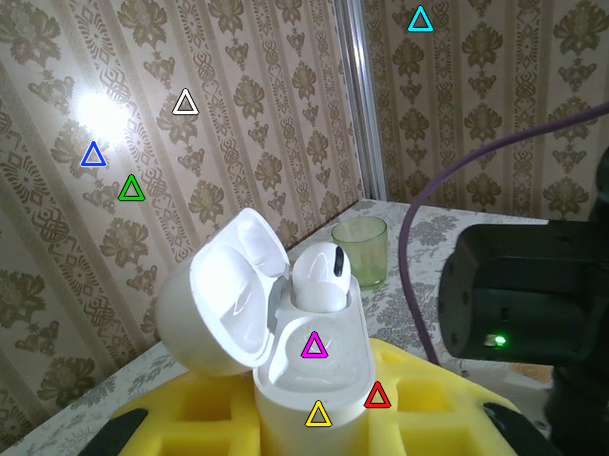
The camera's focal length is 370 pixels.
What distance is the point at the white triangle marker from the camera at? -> The camera is 55.9 centimetres from the point at the white triangle marker.
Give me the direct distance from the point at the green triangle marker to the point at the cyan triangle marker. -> Straight line: 58.8 centimetres.
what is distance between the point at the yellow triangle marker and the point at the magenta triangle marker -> It's about 1.8 centimetres.
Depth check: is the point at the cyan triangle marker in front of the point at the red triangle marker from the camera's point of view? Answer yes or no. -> No
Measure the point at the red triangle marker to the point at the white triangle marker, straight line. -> It's about 57.6 centimetres.
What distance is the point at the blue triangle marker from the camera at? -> Maybe 48.1 centimetres.
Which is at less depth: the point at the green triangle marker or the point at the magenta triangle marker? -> Closer: the point at the magenta triangle marker
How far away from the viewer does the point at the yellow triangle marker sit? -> 5.5 centimetres.
